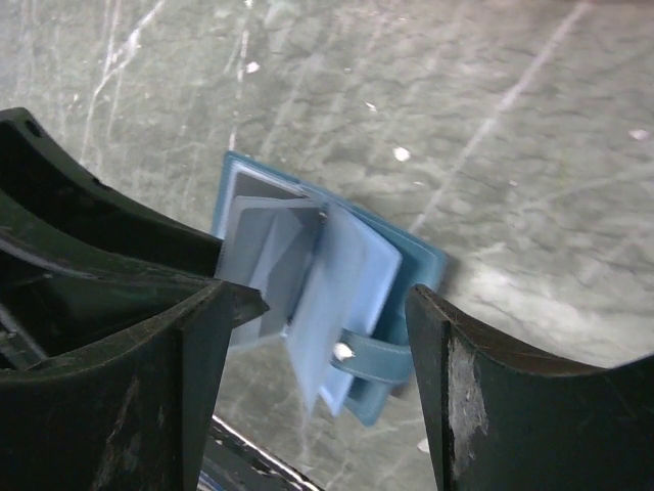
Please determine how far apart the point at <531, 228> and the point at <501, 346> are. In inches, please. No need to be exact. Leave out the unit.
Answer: 4
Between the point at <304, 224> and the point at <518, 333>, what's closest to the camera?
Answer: point at <518, 333>
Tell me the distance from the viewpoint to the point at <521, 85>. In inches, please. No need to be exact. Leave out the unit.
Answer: 7
